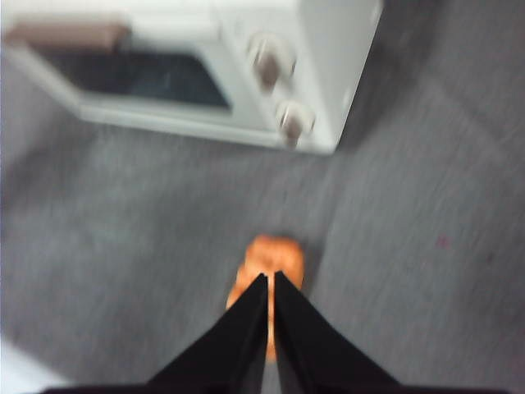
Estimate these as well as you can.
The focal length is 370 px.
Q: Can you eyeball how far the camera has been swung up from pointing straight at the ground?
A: approximately 31 degrees
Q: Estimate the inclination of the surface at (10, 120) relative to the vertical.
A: approximately 90 degrees
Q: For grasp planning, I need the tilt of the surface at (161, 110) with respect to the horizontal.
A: approximately 89 degrees
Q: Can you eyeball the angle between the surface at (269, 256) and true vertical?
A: approximately 78 degrees
